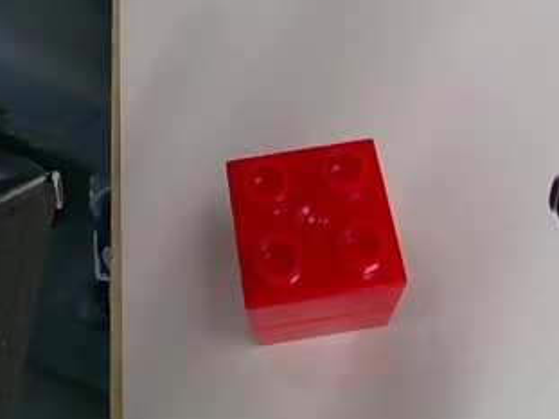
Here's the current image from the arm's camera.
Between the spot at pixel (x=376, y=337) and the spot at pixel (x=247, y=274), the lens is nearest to the spot at pixel (x=247, y=274).
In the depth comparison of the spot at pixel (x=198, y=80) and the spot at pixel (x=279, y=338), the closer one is the spot at pixel (x=279, y=338).
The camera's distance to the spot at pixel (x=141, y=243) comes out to 18 cm.
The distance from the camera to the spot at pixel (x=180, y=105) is 20 cm.
